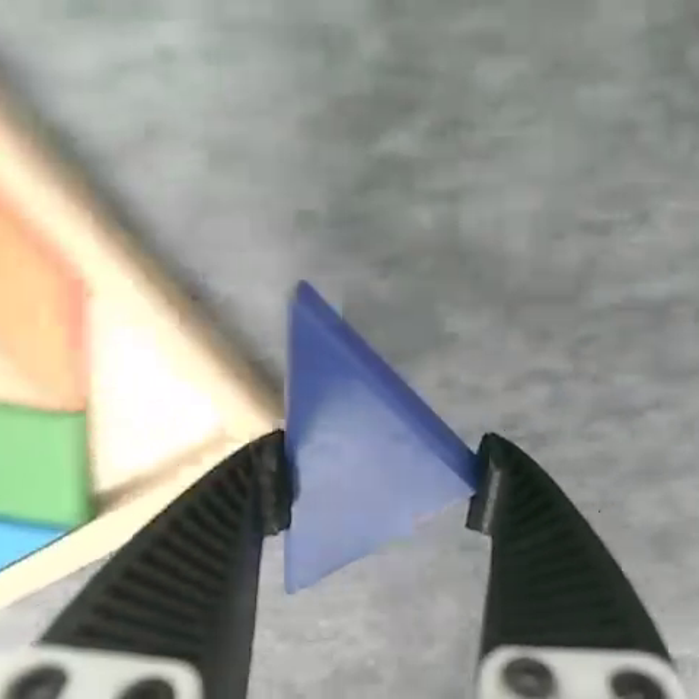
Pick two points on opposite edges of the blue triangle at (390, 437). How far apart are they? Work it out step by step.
Actual size ~ 3.1 cm
Opposite edges: (285, 436), (458, 438)
Size in the image = sqrt((458 - 285)**2 + (438 - 436)**2) = 173 px
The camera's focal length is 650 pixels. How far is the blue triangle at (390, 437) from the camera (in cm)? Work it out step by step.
Depth = focal length * actual size / size in the image = 650 * 3.1 / 173 = 11.6 cm
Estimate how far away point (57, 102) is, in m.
0.12
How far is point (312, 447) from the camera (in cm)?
11.7
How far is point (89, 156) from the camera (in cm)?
12.6
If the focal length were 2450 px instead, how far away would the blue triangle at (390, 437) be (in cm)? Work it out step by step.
Depth = focal length * actual size / size in the image = 2450 * 3.1 / 173 = 43.9 cm
